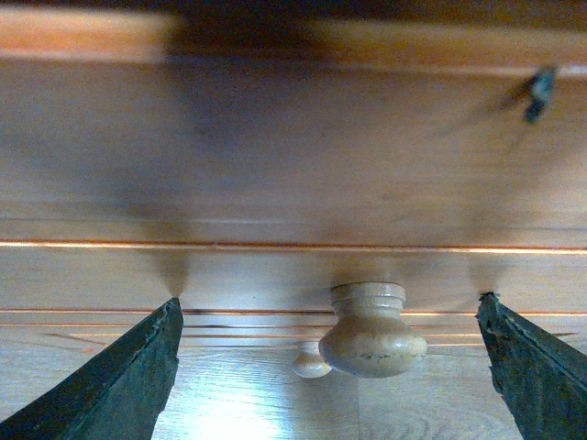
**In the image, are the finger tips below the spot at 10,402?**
No.

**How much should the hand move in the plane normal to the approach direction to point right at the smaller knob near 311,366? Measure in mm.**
2 millimetres to the right, then 115 millimetres down.

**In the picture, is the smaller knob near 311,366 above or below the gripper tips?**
Below.

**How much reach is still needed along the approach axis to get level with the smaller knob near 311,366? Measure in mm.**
Around 72 millimetres.

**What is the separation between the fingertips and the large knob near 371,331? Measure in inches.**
Around 0.8 inches.

